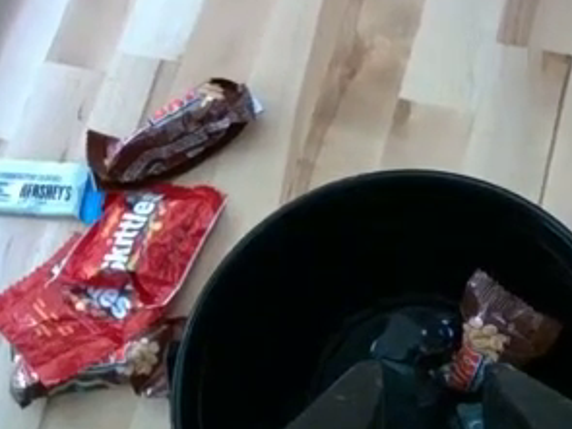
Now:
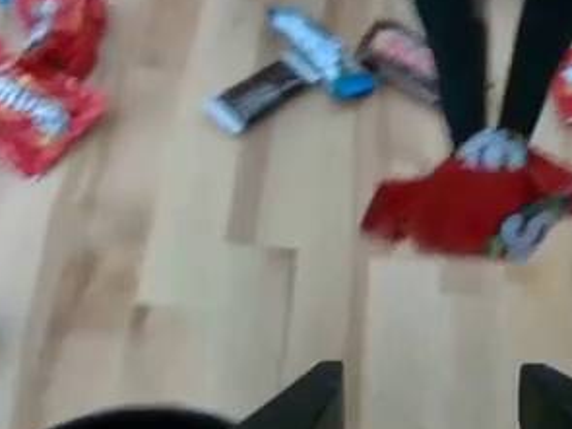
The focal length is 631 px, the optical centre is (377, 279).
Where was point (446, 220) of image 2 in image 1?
moved
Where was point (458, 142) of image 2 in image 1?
moved
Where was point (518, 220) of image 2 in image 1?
moved
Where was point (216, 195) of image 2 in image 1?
out of view
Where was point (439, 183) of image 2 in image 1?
moved
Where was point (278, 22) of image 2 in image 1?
out of view
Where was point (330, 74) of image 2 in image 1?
out of view
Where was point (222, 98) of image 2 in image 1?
out of view
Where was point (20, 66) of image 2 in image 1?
out of view
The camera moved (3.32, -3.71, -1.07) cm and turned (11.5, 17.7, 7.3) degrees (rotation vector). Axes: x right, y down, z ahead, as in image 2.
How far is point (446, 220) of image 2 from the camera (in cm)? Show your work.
In image 1: it moved, so can't triangulate
Estimated depth ≈ 14.8 cm
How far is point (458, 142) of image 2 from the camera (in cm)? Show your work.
In image 1: it moved, so can't triangulate
Estimated depth ≈ 17.0 cm
